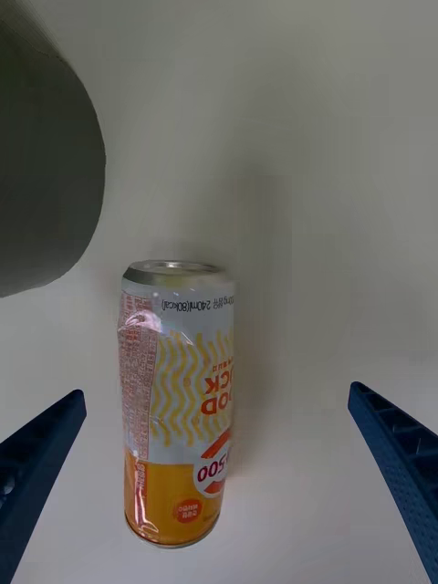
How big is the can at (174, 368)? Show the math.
Actual span ≈ 13.9 cm
Endpoints: (173, 547), (176, 260)
Span in pixels = sqrt((176 - 173)^2 + (547 - 260)^2) = 287 px
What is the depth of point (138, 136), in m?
0.19
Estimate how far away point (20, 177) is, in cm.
15.7
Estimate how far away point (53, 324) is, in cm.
24.6
